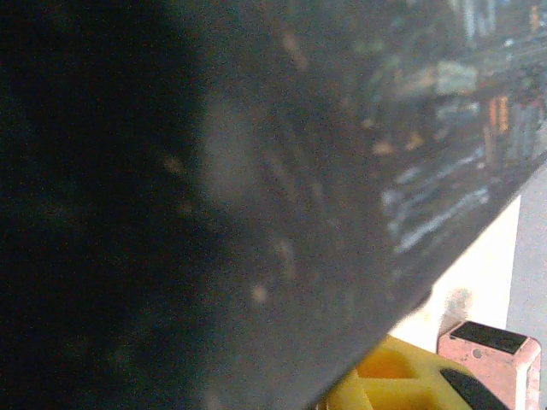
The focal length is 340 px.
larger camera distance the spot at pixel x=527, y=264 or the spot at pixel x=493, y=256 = spot at pixel x=527, y=264
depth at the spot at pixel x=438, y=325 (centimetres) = 25.8
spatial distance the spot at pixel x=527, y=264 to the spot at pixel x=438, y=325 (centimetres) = 31.7
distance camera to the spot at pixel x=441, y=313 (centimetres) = 26.2
